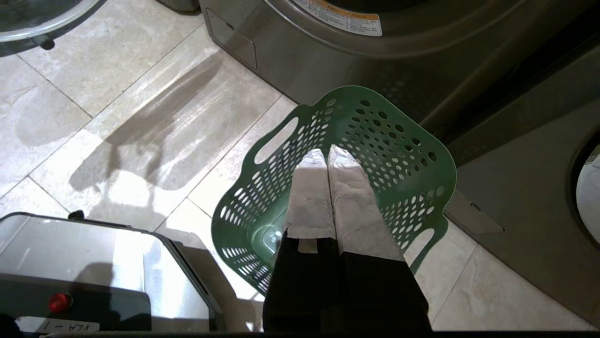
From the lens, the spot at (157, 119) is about 82.3 cm away.
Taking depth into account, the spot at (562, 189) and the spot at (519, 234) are 20.1 cm apart.
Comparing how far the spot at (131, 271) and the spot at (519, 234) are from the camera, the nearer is the spot at (131, 271).
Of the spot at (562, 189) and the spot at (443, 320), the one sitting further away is the spot at (443, 320).
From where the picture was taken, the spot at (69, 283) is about 46.9 cm away.
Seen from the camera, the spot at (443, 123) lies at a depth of 58.9 cm.
